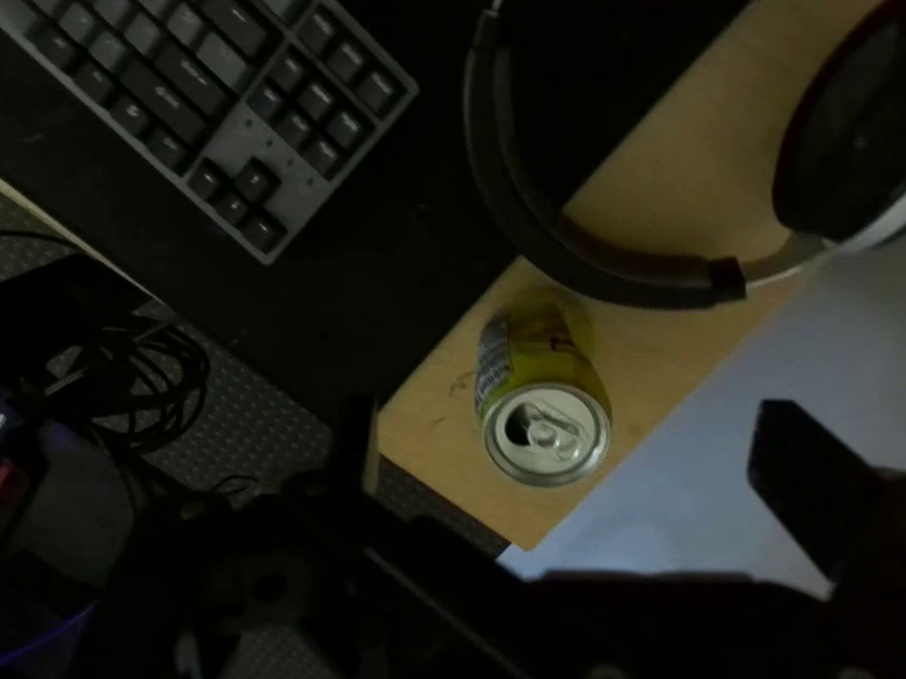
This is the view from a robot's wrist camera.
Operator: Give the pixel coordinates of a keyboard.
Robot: (233, 113)
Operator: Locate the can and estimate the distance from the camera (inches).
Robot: (549, 378), 11.4in
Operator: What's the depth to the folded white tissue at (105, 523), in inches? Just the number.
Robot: not found
